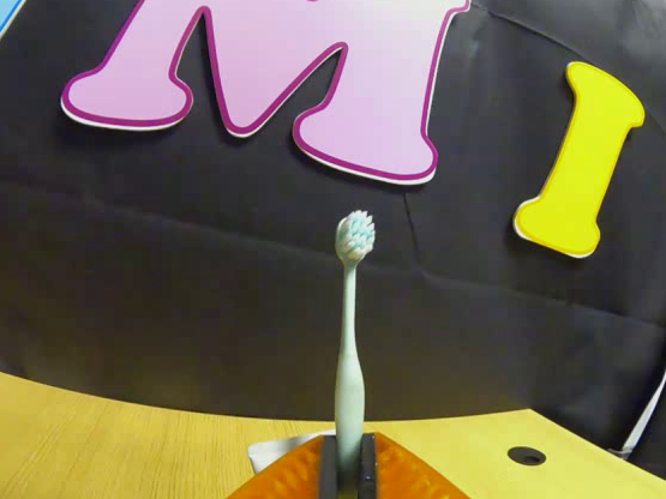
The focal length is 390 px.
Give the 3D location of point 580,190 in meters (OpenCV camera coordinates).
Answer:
(0.327, -0.095, 0.430)

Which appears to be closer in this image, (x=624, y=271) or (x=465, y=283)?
(x=465, y=283)

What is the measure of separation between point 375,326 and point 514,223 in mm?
215

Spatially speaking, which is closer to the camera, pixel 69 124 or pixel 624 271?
pixel 69 124

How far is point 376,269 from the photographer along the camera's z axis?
395mm

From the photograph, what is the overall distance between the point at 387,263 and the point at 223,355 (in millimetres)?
203

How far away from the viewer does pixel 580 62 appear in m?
0.405

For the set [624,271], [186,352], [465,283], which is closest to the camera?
[186,352]

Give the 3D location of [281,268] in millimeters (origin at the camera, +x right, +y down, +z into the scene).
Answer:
(-50, 20, 370)

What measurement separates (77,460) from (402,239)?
16.07 inches

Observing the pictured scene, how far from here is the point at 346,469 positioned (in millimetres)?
114

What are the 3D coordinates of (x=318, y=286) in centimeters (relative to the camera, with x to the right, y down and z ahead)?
(-1.5, 4.2, 38.3)

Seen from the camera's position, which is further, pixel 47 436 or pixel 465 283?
pixel 465 283

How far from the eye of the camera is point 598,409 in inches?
20.71

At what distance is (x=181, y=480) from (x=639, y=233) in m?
0.715

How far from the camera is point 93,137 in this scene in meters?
0.292

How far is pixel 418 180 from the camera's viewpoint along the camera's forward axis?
1.261ft

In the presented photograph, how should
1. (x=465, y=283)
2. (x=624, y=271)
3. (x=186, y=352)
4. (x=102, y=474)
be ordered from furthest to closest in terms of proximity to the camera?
1. (x=624, y=271)
2. (x=465, y=283)
3. (x=186, y=352)
4. (x=102, y=474)

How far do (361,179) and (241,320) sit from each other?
0.654 feet

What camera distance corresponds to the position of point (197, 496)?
24.2cm

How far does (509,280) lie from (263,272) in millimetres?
290

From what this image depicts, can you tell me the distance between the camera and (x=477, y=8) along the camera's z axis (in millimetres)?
359

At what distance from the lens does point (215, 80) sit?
0.311m
